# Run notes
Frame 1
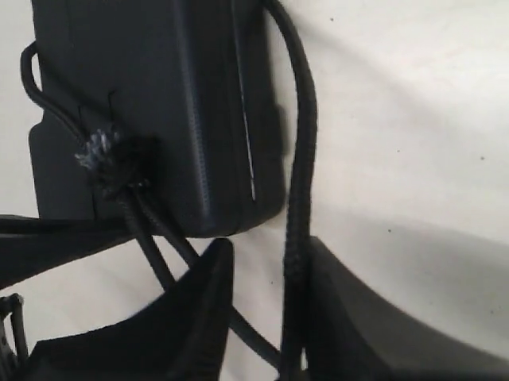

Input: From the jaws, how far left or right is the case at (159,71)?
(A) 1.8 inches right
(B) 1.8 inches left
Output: B
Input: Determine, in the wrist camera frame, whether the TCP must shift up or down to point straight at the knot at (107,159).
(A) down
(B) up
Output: B
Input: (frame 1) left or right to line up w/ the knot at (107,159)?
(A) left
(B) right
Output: A
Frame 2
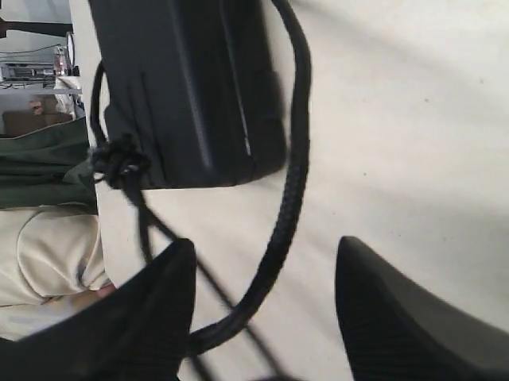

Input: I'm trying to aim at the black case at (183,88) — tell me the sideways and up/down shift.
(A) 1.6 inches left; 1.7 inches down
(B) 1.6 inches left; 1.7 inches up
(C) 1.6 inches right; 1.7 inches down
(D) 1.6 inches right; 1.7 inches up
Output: B
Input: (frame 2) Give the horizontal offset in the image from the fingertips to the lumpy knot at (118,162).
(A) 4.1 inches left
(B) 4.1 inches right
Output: A
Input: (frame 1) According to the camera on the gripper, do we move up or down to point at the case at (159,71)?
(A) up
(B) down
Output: A
